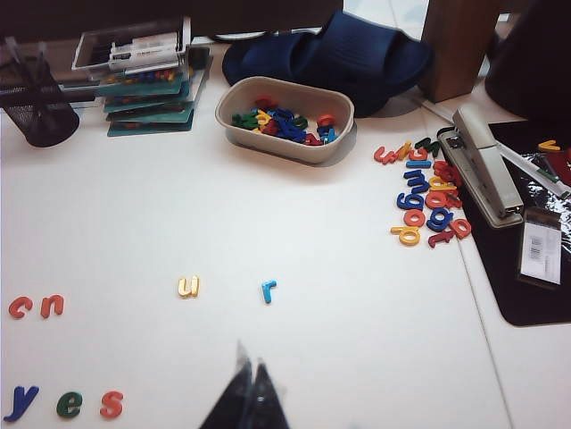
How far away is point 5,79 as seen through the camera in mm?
578

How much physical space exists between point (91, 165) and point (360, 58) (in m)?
0.41

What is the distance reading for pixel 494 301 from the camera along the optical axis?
0.43 metres

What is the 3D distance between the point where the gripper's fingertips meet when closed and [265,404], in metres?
0.01

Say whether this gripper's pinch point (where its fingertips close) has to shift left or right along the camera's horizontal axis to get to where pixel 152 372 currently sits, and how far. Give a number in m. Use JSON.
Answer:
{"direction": "left", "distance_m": 0.131}

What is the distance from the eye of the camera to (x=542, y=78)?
1.754 ft

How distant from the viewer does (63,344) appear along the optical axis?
1.432 feet

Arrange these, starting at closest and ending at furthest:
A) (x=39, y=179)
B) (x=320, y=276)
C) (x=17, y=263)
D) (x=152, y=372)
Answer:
(x=152, y=372), (x=320, y=276), (x=17, y=263), (x=39, y=179)

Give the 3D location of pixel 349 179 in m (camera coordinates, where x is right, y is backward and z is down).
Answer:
(0.078, -0.541, -0.045)

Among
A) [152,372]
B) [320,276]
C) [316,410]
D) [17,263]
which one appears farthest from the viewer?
[17,263]

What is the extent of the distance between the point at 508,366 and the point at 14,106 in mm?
692

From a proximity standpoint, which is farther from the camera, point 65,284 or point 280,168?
point 280,168

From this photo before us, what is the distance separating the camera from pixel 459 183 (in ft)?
1.68

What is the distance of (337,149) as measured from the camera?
574 millimetres

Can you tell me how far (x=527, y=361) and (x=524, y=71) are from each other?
0.38 m

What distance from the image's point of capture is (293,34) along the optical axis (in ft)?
2.04

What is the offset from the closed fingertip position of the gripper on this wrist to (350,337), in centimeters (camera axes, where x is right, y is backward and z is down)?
(7.0, -32.2, 9.0)

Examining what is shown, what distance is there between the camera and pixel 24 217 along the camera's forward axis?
1.788 ft

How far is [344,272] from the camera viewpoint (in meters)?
0.46

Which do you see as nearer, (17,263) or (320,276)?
(320,276)

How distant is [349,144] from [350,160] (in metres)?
0.03

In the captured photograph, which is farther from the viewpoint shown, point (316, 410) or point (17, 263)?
point (17, 263)

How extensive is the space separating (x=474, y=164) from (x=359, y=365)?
298mm

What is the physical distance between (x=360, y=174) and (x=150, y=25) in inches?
16.29

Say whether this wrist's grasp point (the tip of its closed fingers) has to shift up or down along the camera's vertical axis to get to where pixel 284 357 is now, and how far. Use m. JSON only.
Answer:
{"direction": "down", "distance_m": 0.108}

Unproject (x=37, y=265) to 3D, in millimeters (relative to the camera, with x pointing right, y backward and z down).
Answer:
(-310, -499, 64)

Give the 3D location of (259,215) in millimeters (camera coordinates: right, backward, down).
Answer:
(-40, -517, 3)
